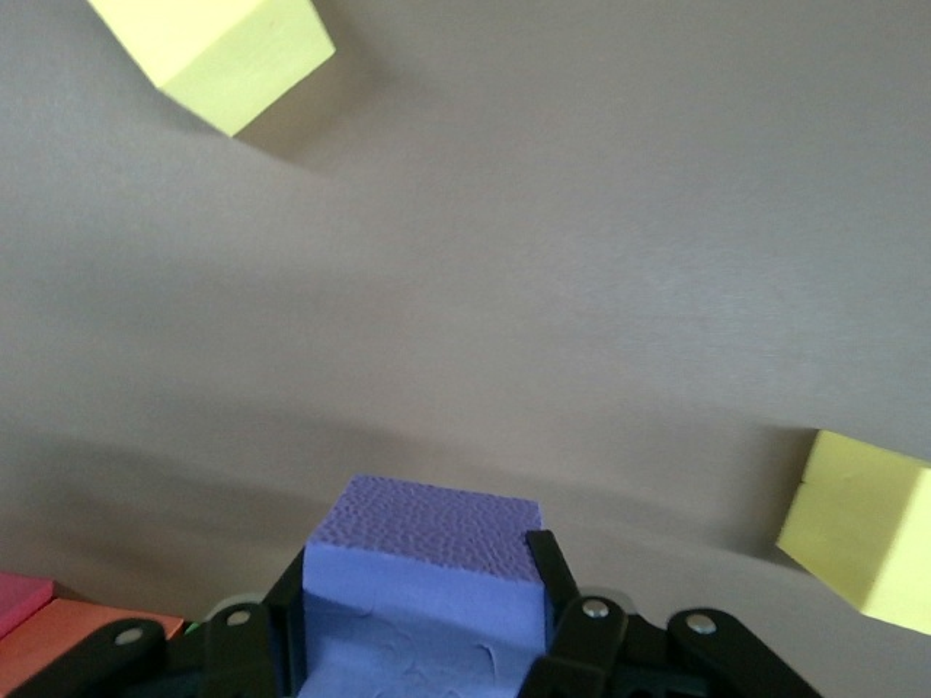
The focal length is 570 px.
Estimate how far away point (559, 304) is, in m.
0.261
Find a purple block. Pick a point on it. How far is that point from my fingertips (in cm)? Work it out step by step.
Where the fingertips would meet: at (431, 556), depth ~ 16.4 cm
Purple block: at (425, 588), depth ~ 12.8 cm
Forward = object depth - fingertip depth = 12.8 - 16.4 = -3.6 cm
Right of the fingertips ~ 0.1 cm
Down from the fingertips ~ -0.6 cm
Total distance = sqrt(forward**2 + right**2 + down**2) = sqrt((-3.6)**2 + 0.1**2 + (-0.6)**2) = 3.7 cm
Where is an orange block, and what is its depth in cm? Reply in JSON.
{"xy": [63, 624], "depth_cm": 25.2}
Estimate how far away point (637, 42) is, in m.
0.251
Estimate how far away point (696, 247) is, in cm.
26.0
